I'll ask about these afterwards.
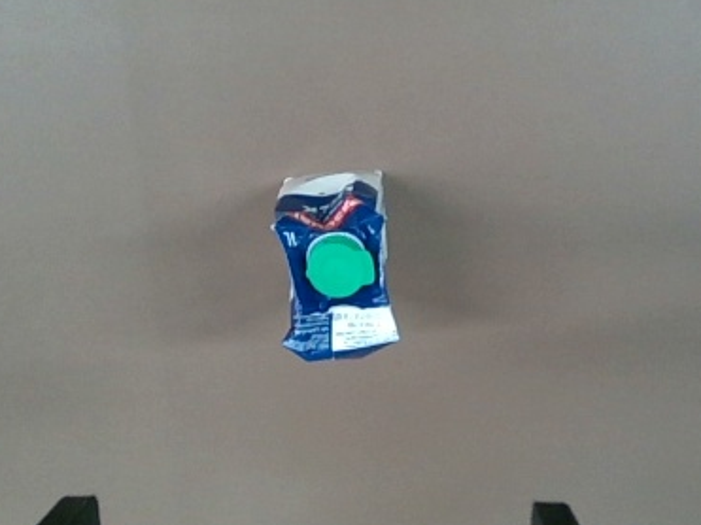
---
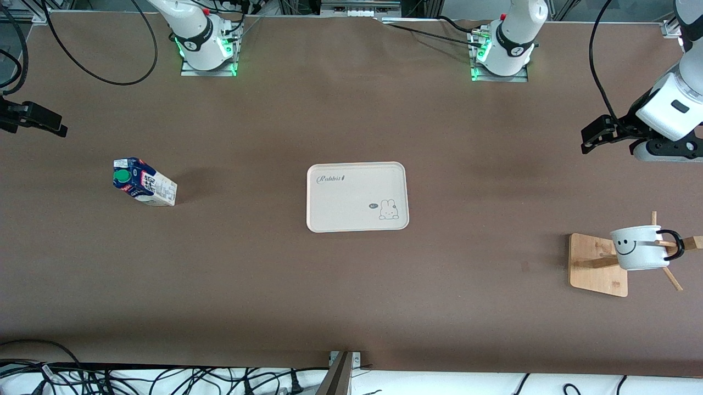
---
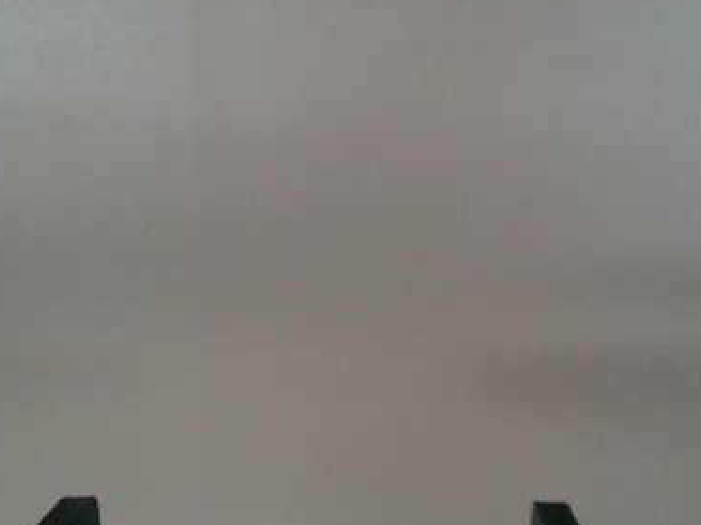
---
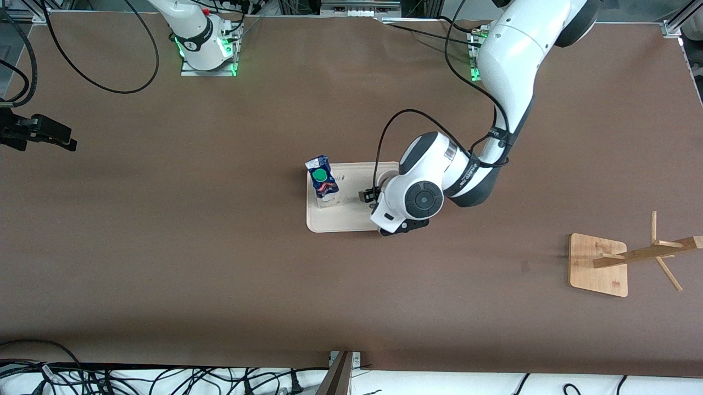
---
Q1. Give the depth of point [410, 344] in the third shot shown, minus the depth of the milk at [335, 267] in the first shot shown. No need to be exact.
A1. 211 mm

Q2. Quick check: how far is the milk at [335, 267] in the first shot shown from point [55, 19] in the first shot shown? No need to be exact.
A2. 312 mm

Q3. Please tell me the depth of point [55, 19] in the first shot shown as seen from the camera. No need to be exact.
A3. 530 mm

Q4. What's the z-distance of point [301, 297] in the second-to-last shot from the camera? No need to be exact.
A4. 582 mm

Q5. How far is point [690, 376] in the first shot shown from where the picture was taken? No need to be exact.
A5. 595 mm

